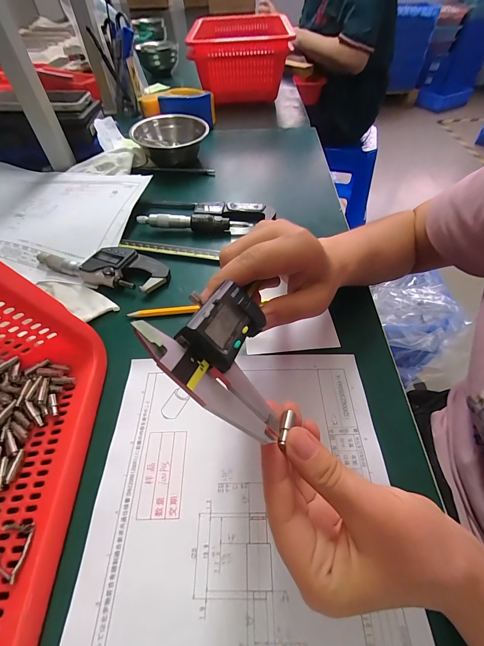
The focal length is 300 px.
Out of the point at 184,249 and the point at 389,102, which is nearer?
the point at 184,249

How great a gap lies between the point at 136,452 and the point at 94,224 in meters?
0.303

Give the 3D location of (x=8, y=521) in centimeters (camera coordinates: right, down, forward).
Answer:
(-15.9, 13.6, 20.1)

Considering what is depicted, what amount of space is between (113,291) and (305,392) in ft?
0.782

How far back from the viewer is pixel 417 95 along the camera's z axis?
207.6cm

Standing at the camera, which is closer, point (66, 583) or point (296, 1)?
point (66, 583)

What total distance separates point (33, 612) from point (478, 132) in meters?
2.607

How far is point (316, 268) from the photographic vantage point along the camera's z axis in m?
0.200

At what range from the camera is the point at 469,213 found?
25.4 centimetres

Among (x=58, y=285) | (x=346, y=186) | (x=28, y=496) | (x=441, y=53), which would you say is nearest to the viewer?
(x=28, y=496)

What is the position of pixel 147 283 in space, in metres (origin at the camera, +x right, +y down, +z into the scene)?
(-0.106, -0.044, 0.334)

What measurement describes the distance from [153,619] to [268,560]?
7.5 centimetres

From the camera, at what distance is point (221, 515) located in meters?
0.207

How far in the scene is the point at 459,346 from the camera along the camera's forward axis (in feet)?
1.890

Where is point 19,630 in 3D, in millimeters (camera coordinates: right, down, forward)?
(-125, 173, 165)

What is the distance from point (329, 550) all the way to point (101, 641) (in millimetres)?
149

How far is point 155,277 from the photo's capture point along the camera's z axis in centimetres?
34.0

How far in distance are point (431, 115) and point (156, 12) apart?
1.862m

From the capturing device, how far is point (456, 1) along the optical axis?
1.754 m

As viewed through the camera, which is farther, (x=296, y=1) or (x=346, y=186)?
(x=346, y=186)

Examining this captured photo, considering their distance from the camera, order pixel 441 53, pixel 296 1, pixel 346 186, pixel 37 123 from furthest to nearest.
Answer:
pixel 441 53
pixel 346 186
pixel 296 1
pixel 37 123

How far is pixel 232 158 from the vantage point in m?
0.627

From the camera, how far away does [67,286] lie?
344mm
